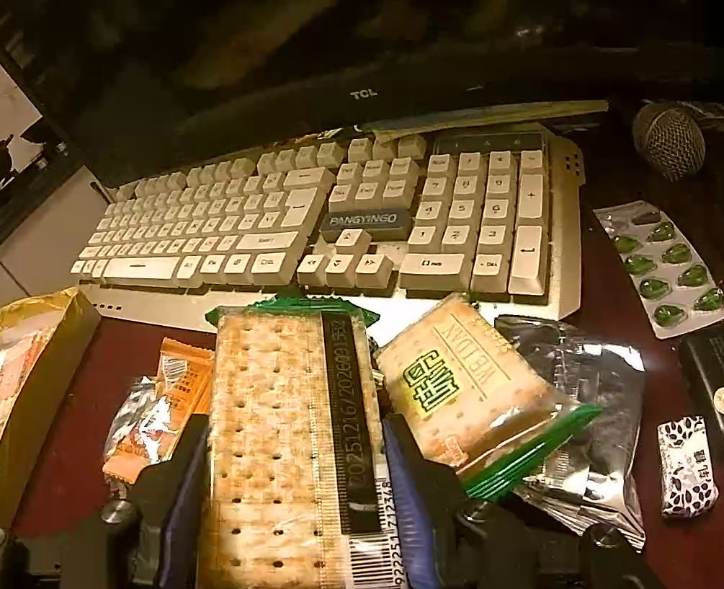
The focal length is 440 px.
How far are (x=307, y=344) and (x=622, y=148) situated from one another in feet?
0.873

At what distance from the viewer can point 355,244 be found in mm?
248

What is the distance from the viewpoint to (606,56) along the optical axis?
0.218m

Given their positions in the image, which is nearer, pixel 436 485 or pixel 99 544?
pixel 99 544

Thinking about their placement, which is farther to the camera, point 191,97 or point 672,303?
point 191,97

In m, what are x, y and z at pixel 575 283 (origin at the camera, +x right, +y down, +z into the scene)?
(0.105, -0.006, 0.200)

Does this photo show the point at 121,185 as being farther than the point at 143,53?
Yes

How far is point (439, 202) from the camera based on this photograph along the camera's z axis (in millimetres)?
242

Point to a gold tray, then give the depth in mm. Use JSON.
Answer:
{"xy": [41, 400], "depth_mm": 257}

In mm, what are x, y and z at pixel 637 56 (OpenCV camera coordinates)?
(178, -146, 208)

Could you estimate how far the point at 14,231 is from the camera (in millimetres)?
862

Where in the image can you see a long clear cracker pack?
[277,436]

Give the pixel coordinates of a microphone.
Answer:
(667, 141)

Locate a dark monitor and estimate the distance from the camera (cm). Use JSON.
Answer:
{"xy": [371, 5], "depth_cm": 24.2}

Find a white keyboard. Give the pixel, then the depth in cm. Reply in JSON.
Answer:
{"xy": [300, 228], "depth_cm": 27.8}

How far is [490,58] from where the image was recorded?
0.816 ft

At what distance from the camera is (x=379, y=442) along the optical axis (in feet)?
0.355

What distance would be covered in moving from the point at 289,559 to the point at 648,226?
0.798ft

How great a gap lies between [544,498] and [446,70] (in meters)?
0.255

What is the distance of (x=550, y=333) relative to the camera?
0.562ft

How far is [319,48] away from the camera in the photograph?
276mm

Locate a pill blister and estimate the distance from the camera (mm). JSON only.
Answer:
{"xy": [660, 264], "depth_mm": 195}

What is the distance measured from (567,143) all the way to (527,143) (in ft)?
0.097
